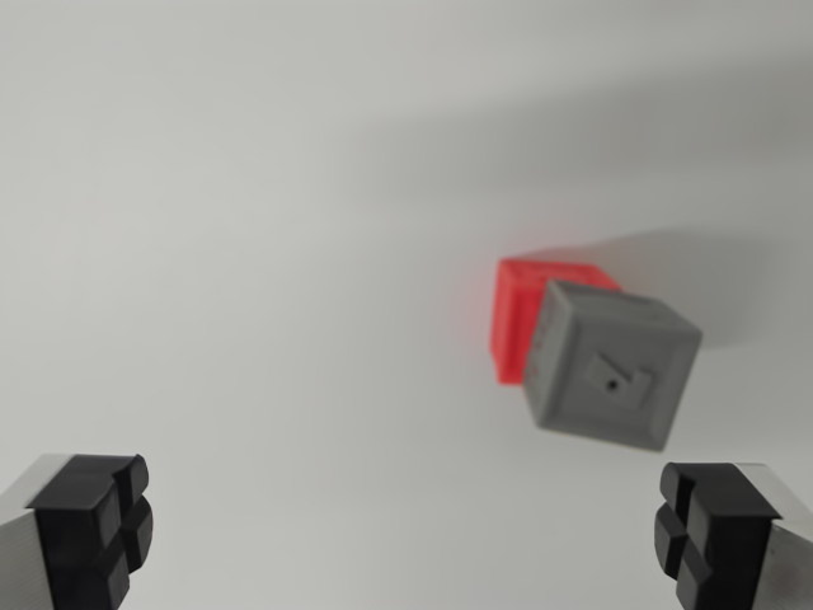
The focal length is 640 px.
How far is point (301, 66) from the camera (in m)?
0.33
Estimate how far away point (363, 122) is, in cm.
33.9
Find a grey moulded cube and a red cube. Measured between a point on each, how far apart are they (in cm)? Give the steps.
Grey moulded cube: pixel (611, 356), depth ≈ 26.1 cm
Red cube: pixel (524, 280), depth ≈ 31.6 cm
Difference across the image ≈ 4.2 cm
Depth difference = 31.6 - 26.1 = 5.5 cm
Total distance = sqrt(difference across the image^2 + depth difference^2) = sqrt(4.2^2 + 5.5^2) = 6.9 cm
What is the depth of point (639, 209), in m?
0.35
